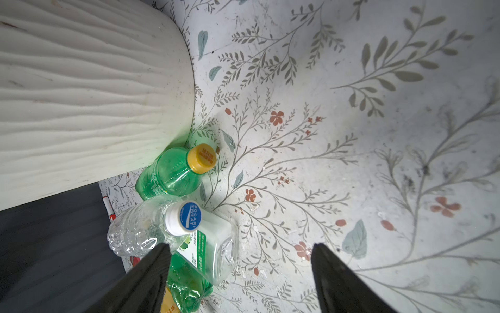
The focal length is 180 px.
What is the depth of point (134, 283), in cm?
6.5
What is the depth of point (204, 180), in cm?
25.8
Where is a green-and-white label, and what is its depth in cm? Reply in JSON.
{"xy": [191, 249], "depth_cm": 23.1}
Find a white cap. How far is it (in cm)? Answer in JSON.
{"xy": [183, 217], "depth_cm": 16.6}
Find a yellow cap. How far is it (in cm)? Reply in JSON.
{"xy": [202, 159], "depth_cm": 19.2}
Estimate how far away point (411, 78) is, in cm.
10.9
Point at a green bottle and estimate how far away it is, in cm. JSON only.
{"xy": [172, 175], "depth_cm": 21.2}
